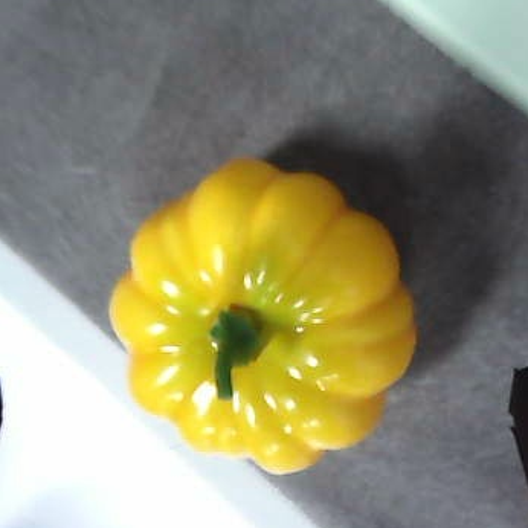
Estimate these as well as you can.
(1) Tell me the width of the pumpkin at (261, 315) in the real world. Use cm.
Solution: Maybe 7.7 cm.
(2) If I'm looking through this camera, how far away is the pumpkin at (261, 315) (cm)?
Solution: Roughly 17.0 cm from the viewpoint.
